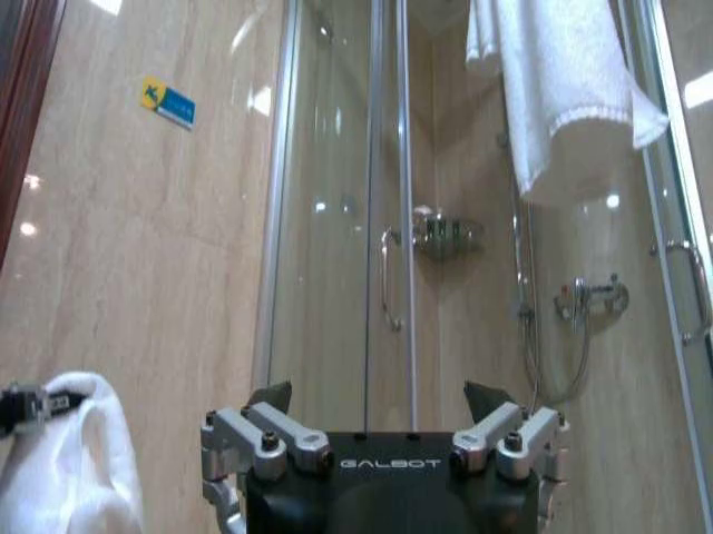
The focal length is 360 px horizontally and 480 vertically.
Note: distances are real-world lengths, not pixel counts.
How far is it from pixel (20, 49) over to pixel (126, 162)?
I'd say 0.217 metres.
So how far away from us is pixel (286, 151) in this picture?
About 1.073 metres from the camera.
Depth order question: does pixel (126, 162) come after pixel (439, 57) going away from the camera?
No
Check whether the distance from the camera to pixel (77, 165) is below 0.34 metres.
No
Please report the distance between the lens and pixel (20, 49).
Depth: 0.689 metres.
What depth would a depth sensor at the camera report for pixel (604, 347)?
About 1.085 metres.
What's the camera depth reading for pixel (666, 82)?
Looks like 0.819 metres.
